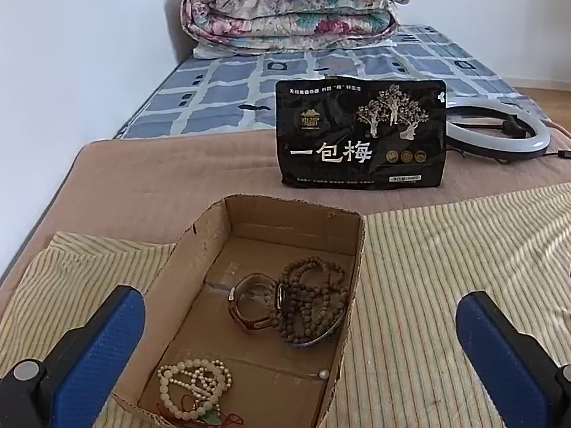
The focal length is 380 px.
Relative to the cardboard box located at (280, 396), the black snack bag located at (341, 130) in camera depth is farther.
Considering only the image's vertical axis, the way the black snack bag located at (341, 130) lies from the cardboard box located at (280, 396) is up.
